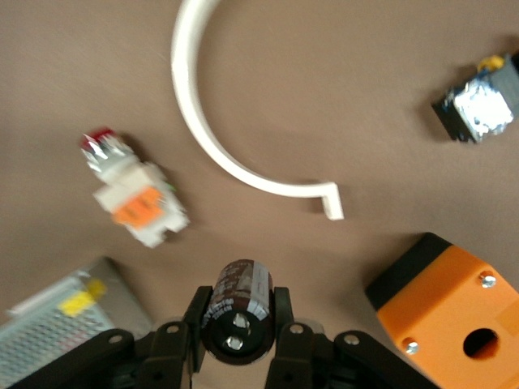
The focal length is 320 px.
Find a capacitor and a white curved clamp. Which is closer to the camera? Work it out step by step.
Capacitor: pixel (238, 318), depth ≈ 12.5 cm
White curved clamp: pixel (195, 12), depth ≈ 18.5 cm
Comparison: 12.5 < 18.5
Closer to the camera: capacitor
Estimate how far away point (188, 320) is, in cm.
12.7
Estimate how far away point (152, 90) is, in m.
0.215
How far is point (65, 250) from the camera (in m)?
0.240
